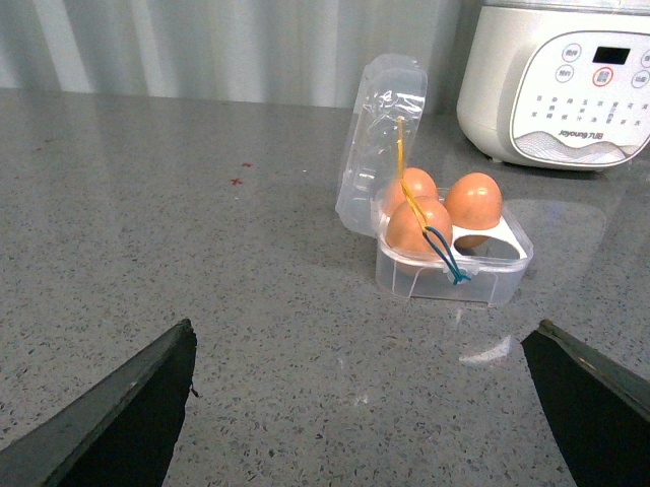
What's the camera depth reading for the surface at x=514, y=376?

about 0.217 metres

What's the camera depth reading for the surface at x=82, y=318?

about 0.239 metres

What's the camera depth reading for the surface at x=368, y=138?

about 0.230 metres

